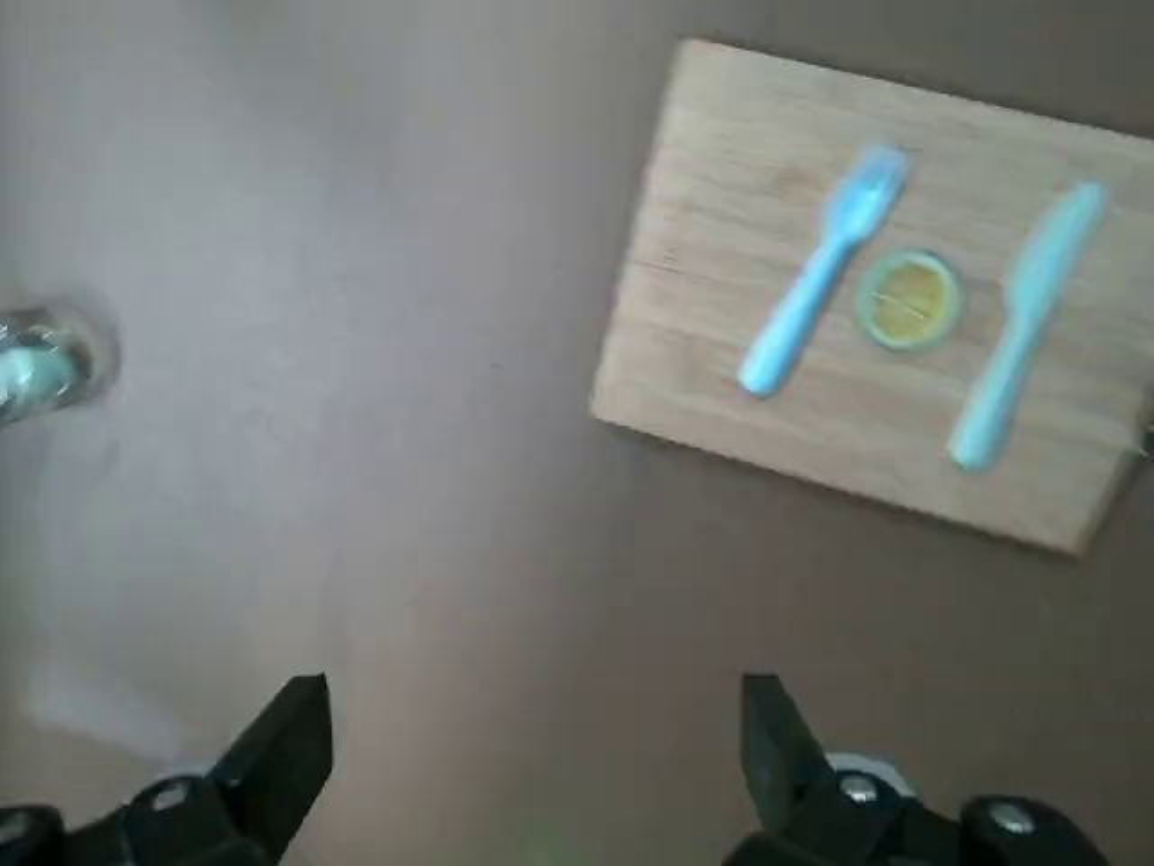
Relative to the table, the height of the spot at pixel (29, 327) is 2.9 cm.
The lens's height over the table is 46.1 cm.
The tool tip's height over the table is 33.2 cm.
